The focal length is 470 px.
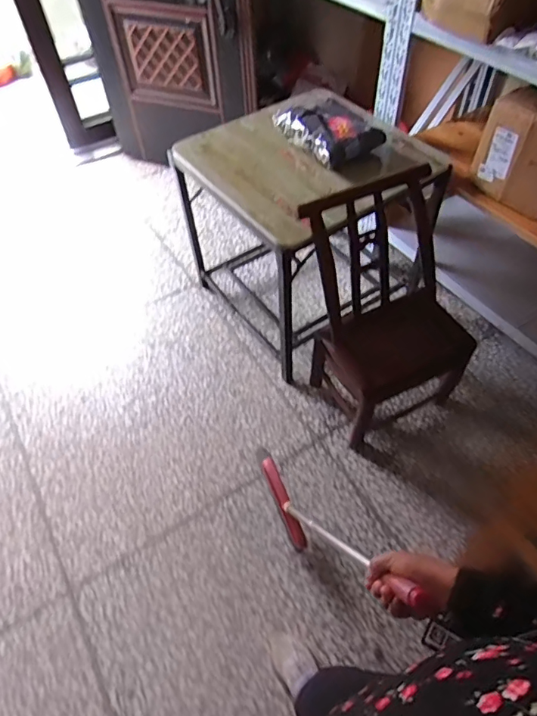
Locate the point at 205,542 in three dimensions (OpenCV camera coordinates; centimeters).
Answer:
(-18.4, 53.6, 137.2)

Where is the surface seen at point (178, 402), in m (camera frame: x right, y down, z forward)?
(-0.316, 0.155, 1.648)

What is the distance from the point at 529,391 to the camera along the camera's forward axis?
1.522 metres

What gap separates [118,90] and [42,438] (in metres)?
1.659

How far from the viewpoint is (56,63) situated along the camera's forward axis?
86.63 inches

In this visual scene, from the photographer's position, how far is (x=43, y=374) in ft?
5.692

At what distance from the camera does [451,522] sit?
4.456 ft

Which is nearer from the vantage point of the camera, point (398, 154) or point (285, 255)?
point (285, 255)

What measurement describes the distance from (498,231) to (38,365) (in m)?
1.659

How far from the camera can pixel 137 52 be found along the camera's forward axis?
203.1cm

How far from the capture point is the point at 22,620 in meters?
1.263

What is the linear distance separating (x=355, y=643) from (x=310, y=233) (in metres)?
1.053

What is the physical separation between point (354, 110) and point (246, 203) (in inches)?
22.15

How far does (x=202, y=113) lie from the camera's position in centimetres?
214.4

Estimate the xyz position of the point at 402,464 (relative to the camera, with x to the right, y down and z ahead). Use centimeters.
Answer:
(41.7, 33.0, 146.5)

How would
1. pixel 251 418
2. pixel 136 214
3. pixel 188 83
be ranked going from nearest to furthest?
pixel 251 418 < pixel 188 83 < pixel 136 214

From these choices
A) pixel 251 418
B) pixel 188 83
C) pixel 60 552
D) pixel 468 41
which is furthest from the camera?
pixel 188 83

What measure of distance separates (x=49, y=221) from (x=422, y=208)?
1825mm

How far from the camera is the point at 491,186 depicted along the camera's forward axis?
1.316 m

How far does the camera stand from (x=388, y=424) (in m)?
1.563

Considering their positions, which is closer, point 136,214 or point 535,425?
point 535,425

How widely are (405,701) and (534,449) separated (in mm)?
1355

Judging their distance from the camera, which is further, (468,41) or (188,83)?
(188,83)
